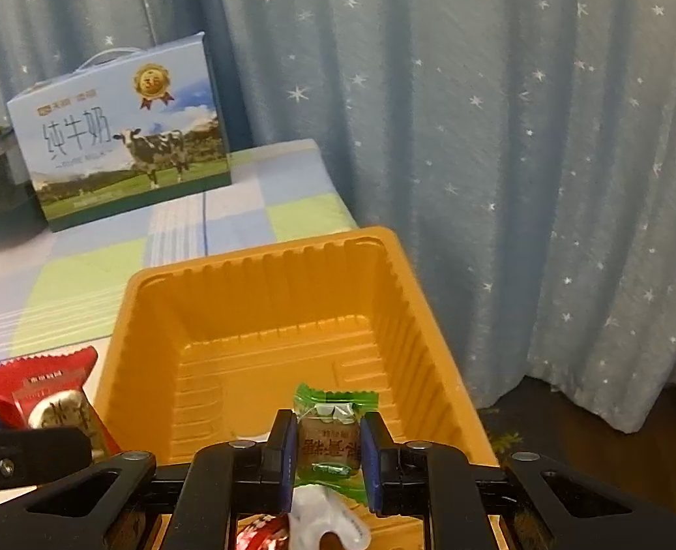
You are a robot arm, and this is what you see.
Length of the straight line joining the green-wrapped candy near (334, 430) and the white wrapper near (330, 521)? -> roughly 0.127 m
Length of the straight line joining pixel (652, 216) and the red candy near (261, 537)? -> roughly 0.901 m
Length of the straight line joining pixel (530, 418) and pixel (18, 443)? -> roughly 1.228 m
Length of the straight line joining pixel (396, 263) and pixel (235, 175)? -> roughly 0.391 m
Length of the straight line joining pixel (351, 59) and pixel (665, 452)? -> roughly 1.176 m
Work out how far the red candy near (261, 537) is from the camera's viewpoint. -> roughly 0.234 m
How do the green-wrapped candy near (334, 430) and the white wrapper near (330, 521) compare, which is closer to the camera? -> the green-wrapped candy
